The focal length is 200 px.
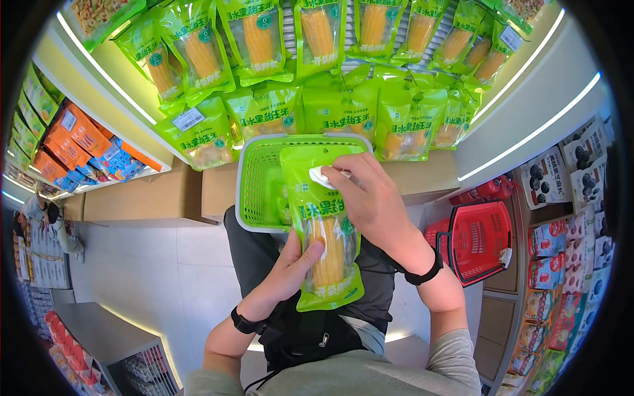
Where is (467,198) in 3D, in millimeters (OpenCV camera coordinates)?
(969, 46, 1000)

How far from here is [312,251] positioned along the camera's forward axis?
0.271 metres

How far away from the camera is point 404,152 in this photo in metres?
0.616

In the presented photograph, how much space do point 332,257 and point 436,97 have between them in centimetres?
52.9

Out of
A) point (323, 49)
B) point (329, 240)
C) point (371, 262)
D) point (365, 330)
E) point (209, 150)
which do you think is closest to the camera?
point (329, 240)

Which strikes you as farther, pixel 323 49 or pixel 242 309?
pixel 323 49

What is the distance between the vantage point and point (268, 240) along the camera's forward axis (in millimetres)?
543

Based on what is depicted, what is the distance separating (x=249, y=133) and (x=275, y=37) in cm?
34.3

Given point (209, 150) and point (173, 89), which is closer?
point (173, 89)

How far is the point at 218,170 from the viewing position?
2.555 ft

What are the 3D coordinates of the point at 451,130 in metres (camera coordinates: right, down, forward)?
(0.518, -0.224, 0.599)

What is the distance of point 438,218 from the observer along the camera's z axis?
4.017ft

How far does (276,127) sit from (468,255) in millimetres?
1339

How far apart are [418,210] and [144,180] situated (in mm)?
1584

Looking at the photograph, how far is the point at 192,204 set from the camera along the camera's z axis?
800mm

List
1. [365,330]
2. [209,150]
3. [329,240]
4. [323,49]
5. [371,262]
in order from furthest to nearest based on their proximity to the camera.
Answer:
[209,150] > [371,262] > [365,330] > [323,49] > [329,240]

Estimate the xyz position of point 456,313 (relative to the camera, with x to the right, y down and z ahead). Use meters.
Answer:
(0.264, 0.224, 0.248)

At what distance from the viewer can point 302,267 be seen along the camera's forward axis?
0.266 m

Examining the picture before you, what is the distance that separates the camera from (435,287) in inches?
10.94

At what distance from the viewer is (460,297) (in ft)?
0.835

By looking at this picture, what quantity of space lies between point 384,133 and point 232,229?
547 mm

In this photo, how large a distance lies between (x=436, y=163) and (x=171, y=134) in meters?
1.008

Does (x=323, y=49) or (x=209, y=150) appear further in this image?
(x=209, y=150)
